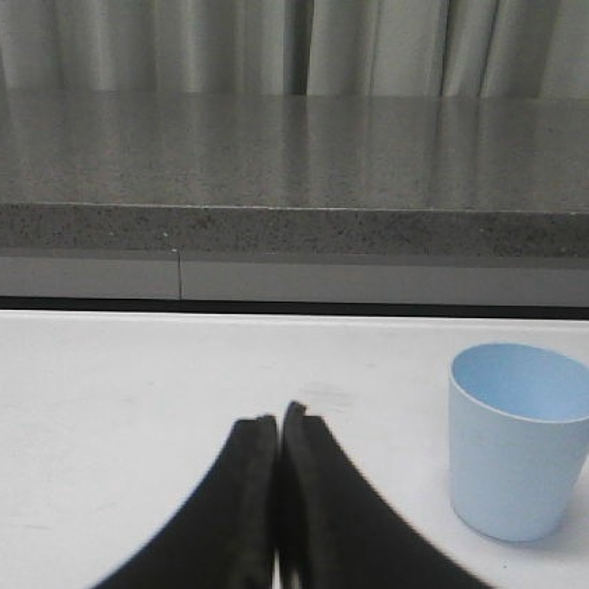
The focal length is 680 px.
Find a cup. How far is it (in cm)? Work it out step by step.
Pixel: (529, 405)
Opposite edges: (528, 345), (528, 539)
Apparent size = 539 - 345 = 194 px
Actual size ~ 10.2 cm
Distance from the camera = focal length * actual size / apparent size = 680 * 10.2 / 194 = 35.8 cm
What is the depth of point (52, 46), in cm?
112.8
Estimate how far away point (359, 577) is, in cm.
6.9
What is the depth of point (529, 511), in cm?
34.1
